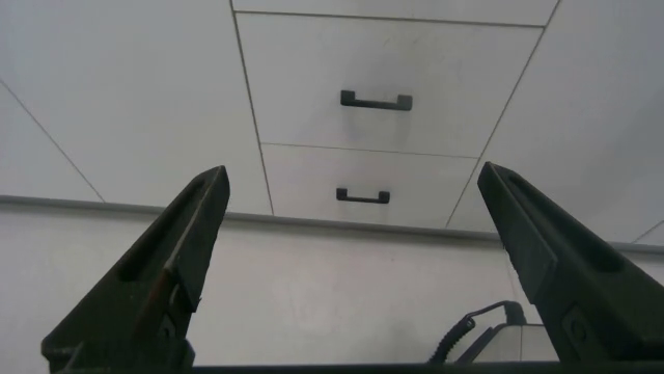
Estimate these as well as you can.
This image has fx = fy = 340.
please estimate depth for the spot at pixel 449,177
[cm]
54.7 cm

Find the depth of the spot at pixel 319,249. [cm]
73.0 cm

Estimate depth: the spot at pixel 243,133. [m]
0.512 m

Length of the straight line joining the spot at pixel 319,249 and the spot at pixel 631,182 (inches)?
21.7 in

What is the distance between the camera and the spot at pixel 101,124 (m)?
0.521 m

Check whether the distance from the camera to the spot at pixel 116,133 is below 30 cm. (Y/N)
N

